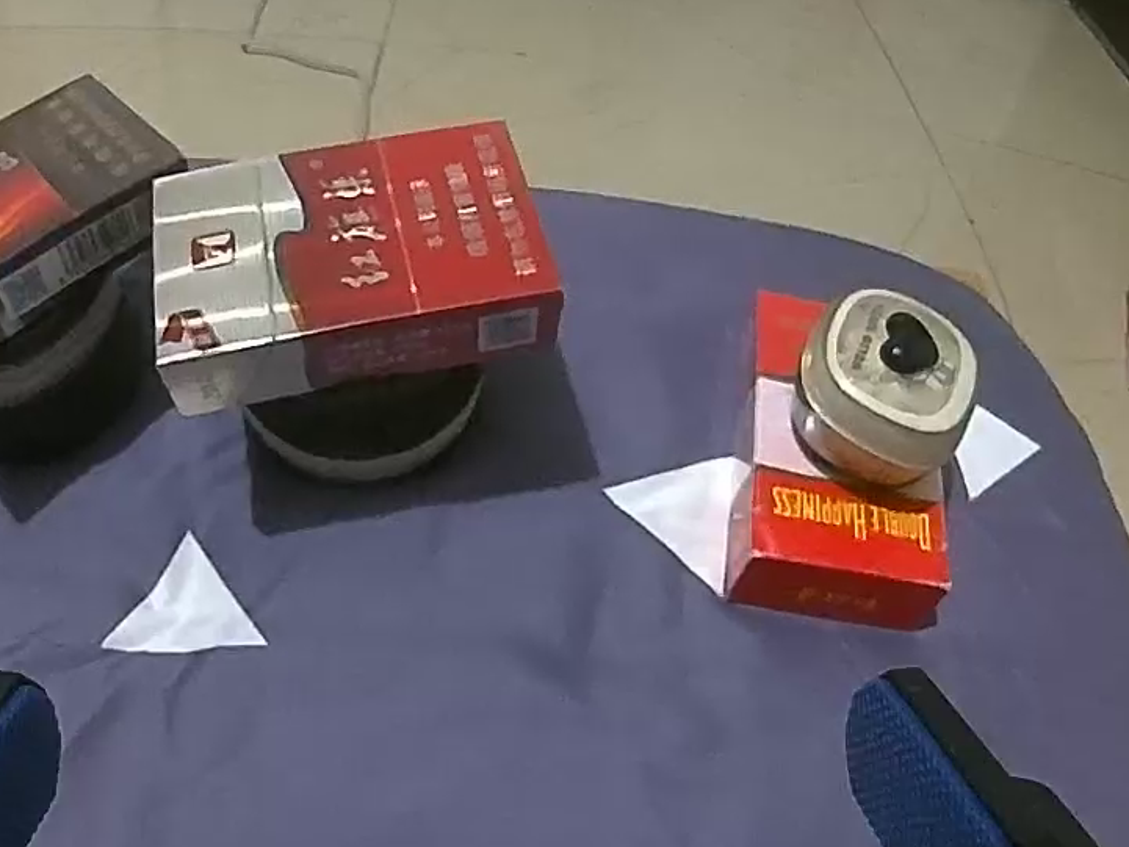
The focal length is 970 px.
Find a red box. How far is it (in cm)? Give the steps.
Pixel: (400, 252)
Endpoints: (154, 298), (541, 228)
Size in pixels = √((541 − 154)² + (298 − 228)²) = 393 px
Physical size ≈ 8.7 cm
Depth = focal length × physical size ÷ size in pixels = 970 × 8.7 ÷ 393 = 21.5 cm
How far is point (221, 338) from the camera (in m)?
0.199
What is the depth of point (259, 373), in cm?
20.8
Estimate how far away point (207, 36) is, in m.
1.224
